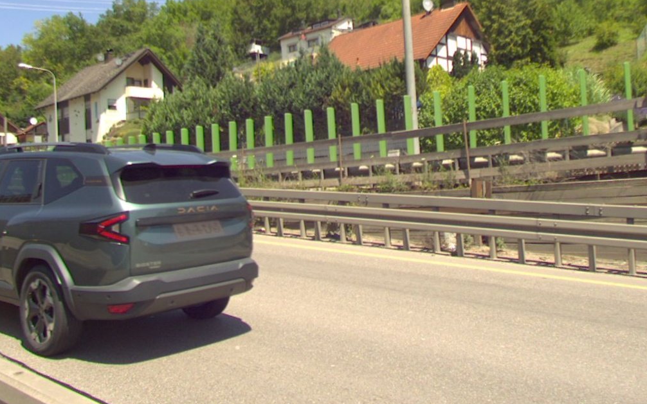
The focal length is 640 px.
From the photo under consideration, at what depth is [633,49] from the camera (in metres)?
43.9

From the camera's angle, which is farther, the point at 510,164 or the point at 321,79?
the point at 321,79

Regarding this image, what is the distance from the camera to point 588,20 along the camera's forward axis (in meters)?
52.8

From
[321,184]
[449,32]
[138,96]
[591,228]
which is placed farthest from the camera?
[138,96]

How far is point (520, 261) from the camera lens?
978cm

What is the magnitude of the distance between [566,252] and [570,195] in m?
0.91

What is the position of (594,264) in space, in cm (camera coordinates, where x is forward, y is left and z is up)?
(944, -390, -87)

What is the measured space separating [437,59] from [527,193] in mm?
27179

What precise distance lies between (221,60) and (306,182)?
3326 cm

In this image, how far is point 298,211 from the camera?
148 inches

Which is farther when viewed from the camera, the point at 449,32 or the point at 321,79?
the point at 449,32

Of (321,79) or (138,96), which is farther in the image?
(138,96)

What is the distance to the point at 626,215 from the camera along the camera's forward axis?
8.71 m

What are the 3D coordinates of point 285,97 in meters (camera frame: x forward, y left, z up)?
(24.31, 1.48, 3.90)

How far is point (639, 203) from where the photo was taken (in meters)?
9.31

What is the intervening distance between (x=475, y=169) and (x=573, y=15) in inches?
1764

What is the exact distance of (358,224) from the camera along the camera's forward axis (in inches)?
161

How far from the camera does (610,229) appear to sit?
8653 millimetres

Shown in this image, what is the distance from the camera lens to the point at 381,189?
455 cm

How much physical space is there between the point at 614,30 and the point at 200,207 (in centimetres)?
4827

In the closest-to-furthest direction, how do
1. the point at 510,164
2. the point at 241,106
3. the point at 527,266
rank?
the point at 527,266 → the point at 510,164 → the point at 241,106

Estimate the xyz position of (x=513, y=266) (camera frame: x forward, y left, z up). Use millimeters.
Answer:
(9477, -2760, -891)

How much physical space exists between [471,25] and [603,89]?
1735 centimetres
